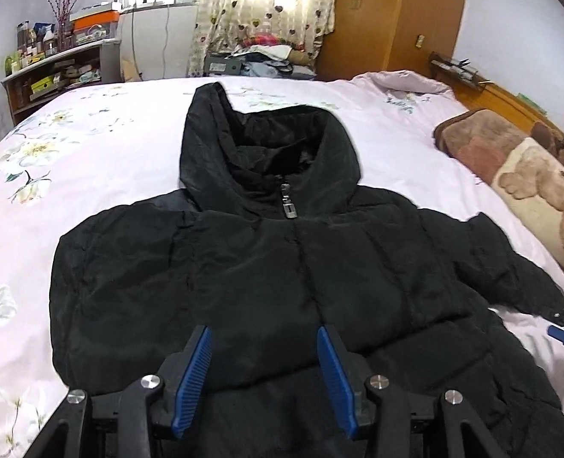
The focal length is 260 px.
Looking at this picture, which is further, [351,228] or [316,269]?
[351,228]

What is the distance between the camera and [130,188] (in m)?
0.32

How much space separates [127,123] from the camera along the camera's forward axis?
18.91 inches

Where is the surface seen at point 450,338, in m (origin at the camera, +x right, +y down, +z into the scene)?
(0.173, 0.102, 0.208)

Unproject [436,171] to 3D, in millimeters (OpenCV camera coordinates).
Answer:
(400, -161, 587)

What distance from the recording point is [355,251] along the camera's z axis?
9.69 inches

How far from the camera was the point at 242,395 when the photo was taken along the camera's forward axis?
139mm

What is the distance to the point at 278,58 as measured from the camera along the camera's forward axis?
4.606 ft

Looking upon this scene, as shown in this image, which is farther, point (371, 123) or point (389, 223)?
point (371, 123)

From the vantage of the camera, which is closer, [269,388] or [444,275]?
[269,388]

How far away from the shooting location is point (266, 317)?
0.17m

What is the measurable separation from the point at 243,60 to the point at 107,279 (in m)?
1.65

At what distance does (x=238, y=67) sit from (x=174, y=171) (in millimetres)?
1394

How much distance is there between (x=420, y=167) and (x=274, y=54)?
1302 mm

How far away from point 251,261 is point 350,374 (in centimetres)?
13.9

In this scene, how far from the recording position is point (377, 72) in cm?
114.9

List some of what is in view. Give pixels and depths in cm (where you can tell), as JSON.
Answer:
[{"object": "black hooded puffer jacket", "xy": [292, 277], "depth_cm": 20.3}, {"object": "cluttered shelf", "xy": [57, 71]}, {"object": "pink flowered bed", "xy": [104, 148], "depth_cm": 38.6}, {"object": "bear-print pillow", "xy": [540, 191]}]

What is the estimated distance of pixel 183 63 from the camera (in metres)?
1.49
